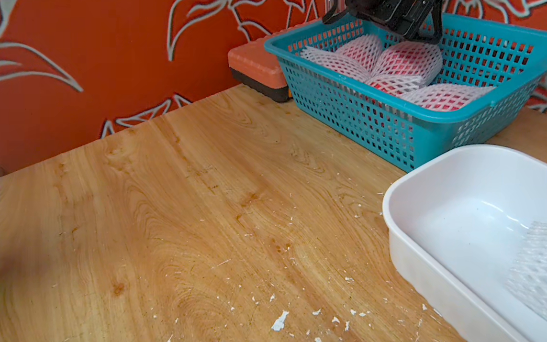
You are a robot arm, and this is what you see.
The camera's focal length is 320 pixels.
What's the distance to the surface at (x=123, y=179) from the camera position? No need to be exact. 50 centimeters.
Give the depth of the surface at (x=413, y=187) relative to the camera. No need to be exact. 30 centimeters, roughly.
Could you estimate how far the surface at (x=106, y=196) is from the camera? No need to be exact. About 48 centimeters.
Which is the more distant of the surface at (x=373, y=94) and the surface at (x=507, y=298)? The surface at (x=373, y=94) lies farther out.
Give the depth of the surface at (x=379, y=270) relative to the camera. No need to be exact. Looks like 30 centimeters.
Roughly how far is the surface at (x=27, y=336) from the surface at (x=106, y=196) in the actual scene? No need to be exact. Around 19 centimeters, point to point.
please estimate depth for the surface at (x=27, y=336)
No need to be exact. Roughly 32 centimeters from the viewpoint.
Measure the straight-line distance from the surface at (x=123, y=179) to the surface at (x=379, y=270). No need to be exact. That's roughly 39 centimeters.
